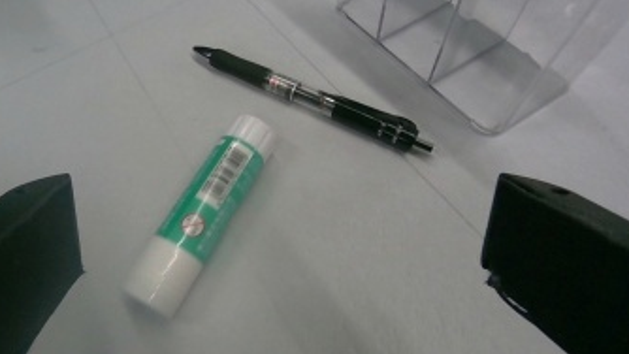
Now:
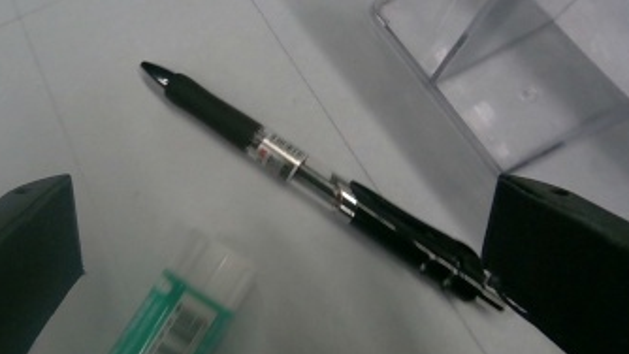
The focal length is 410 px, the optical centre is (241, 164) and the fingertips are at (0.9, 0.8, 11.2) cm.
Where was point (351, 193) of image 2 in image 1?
[330, 97]
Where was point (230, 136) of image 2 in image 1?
[252, 80]
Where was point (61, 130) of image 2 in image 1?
[143, 92]
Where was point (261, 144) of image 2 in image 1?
[271, 78]
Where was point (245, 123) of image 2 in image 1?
[261, 68]
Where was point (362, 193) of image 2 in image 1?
[338, 97]
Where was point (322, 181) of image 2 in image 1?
[312, 95]
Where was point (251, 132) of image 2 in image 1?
[265, 73]
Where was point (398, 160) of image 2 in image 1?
[360, 84]
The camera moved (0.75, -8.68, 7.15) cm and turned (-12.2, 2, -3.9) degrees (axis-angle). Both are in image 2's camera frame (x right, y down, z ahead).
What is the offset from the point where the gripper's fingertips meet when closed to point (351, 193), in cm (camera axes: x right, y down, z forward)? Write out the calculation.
Same point in image 1: (330, 97)
Lens distortion: small
Corrected for the turn = (330, 97) rotated by (12.2, -2, 3.9) degrees = (327, 10)
Shift in y = 10 − 193 = -183 px
Pixels from centre = 10 − 164 = -154 px
Depth = (focal length × move down − pixels from centre × move ahead) ÷ shift = (410 × (-8.68) − (-154) × 7.15) ÷ (-183) = (-3558.8 − (-1101.1)) ÷ (-183) = -2457.7 ÷ (-183) = 13.4 cm
Right of the camera = (x − centre x) × depth ÷ focal length = (351 − 241) × 13.4 ÷ 410 = 3.6 cm
Down from the camera = (y − centre y) × depth ÷ focal length = (193 − 164) × 13.4 ÷ 410 = 0.9 cm
From the fingertips = (right, down, depth) − fingertips = (3.6, 0.9, 13.4) − (0.9, 0.8, 11.2) = (2.7, 0.1, 2.2) cm
Between the fingers? no
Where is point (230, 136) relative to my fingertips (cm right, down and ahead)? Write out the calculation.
Same point in image 1: (252, 80)
Lens distortion: small
Corrected for the turn = (252, 80) rotated by (12.2, -2, 3.9) degrees = (247, -16)
Shift in y = -16 − 136 = -152 px
Pixels from centre = -16 − 164 = -180 px
Depth = (focal length × move down − pixels from centre × move ahead) ÷ shift = (410 × (-8.68) − (-180) × 7.15) ÷ (-152) = (-3558.8 − (-1287)) ÷ (-152) = -2271.8 ÷ (-152) = 14.9 cm
Right of the camera = (x − centre x) × depth ÷ focal length = (230 − 241) × 14.9 ÷ 410 = -0.4 cm
Down from the camera = (y − centre y) × depth ÷ focal length = (136 − 164) × 14.9 ÷ 410 = -1.0 cm
From the fingertips = (right, down, depth) − fingertips = (-0.4, -1.0, 14.9) − (0.9, 0.8, 11.2) = (-1.3, -1.8, 3.7) cm
Between the fingers? no
